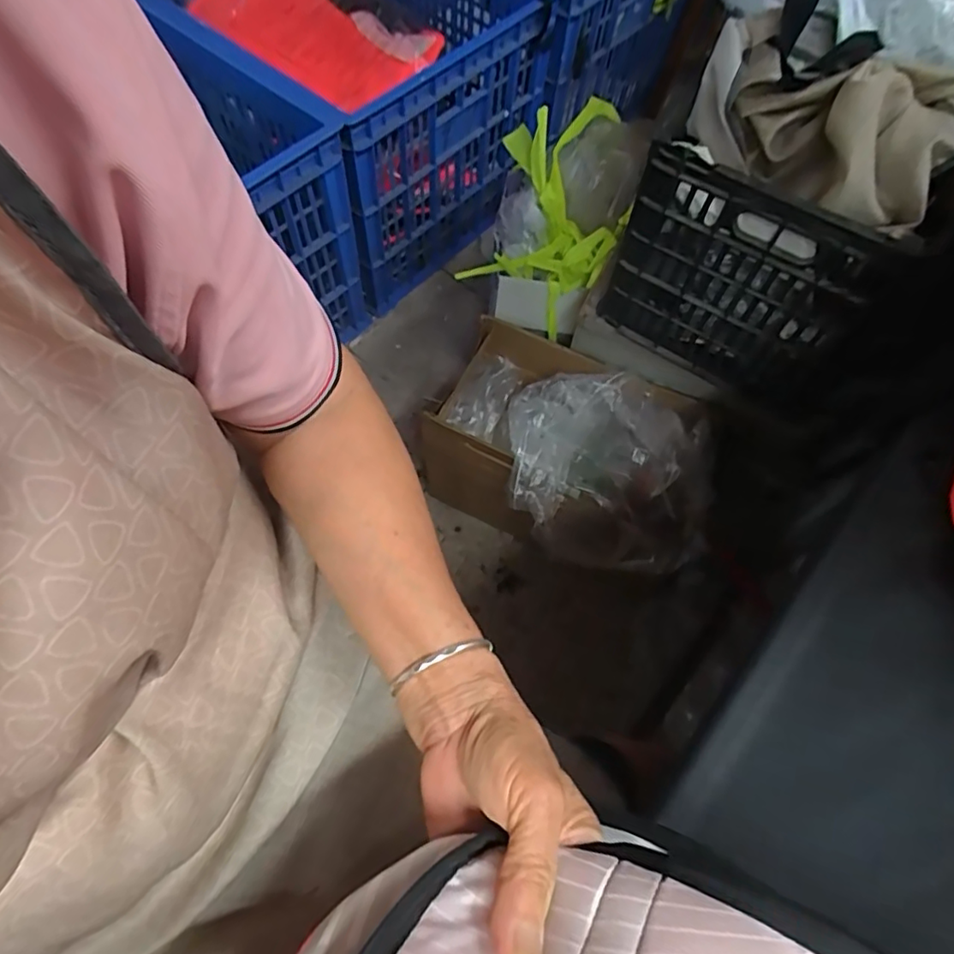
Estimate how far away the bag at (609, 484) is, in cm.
87.6
